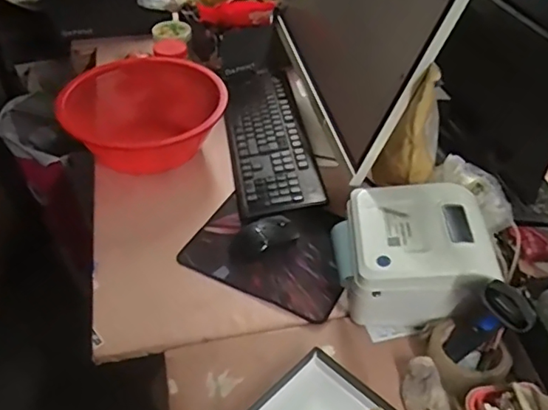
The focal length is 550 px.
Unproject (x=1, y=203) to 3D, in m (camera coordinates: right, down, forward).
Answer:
(-0.755, -0.005, 1.523)

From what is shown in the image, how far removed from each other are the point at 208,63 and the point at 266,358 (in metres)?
0.753

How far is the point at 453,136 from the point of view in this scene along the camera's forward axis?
104.1 centimetres

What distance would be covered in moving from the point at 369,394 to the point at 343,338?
9.4 cm

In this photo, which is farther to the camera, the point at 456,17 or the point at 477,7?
the point at 477,7

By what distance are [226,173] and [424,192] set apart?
0.378m

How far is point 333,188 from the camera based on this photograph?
3.268ft

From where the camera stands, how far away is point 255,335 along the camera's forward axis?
769mm

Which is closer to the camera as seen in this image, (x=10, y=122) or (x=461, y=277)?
(x=461, y=277)

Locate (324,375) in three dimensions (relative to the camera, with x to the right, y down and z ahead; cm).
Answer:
(6.5, 21.8, 70.3)

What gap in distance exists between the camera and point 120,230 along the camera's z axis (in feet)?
3.036

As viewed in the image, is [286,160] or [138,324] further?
[286,160]

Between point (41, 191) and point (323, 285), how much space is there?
907 mm

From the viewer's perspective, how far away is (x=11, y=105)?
1.433 metres

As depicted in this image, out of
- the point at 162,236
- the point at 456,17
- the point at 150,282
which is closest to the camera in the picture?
the point at 456,17

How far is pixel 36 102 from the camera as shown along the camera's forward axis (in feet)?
4.854

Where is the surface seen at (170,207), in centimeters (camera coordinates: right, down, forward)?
(-18.3, 0.5, 97.5)

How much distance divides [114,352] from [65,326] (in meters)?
0.850

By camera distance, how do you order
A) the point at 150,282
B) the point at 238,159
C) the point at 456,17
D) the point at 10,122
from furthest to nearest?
the point at 10,122 → the point at 238,159 → the point at 150,282 → the point at 456,17

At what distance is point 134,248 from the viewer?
0.894m

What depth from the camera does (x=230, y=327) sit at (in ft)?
2.558

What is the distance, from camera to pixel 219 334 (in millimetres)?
773

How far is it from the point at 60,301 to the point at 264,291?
922 mm
